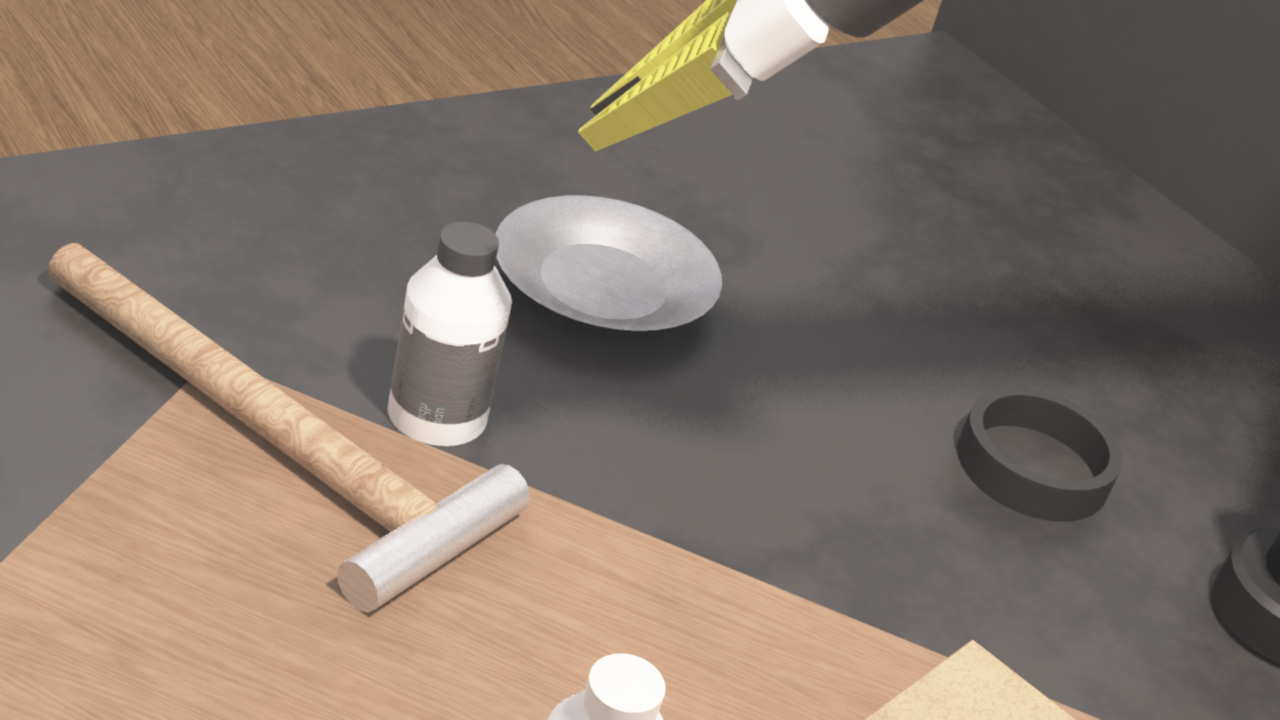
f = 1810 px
Question: how about the plate at x=608, y=263, is it farther than 300 centimetres from the camera
Return a boolean.
Answer: false

Question: distance from camera to the bottle at x=451, y=340? A rough figure will do. Spell it out.
Answer: ninety-two centimetres

Question: Work out how far the hammer at x=306, y=441 is from the camera's viewpoint. A rough figure will do. Spell it out.
Answer: ninety-one centimetres

